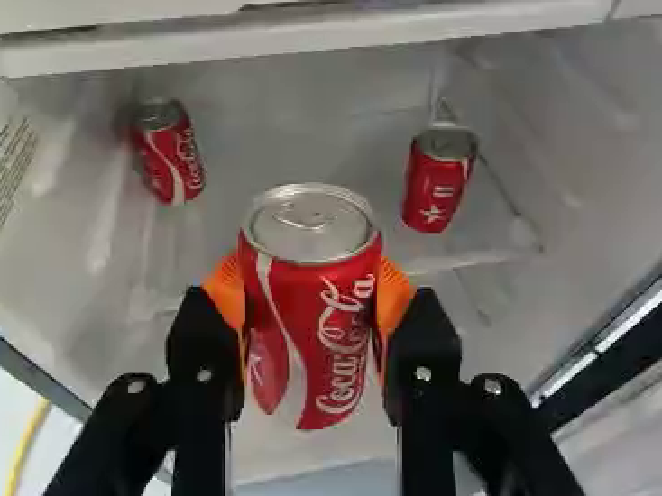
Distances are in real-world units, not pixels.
distance pixel column 388, row 466 and pixel column 625, row 358

43.5 centimeters.

Distance of pixel column 625, row 358 from the lens?

34.4 centimeters.

Check which of pixel column 69, row 175 and pixel column 273, row 74 is farther from the camera.

Pixel column 273, row 74.

Please estimate how far pixel column 273, row 74 lies from pixel column 563, row 217.

36.7 centimeters.

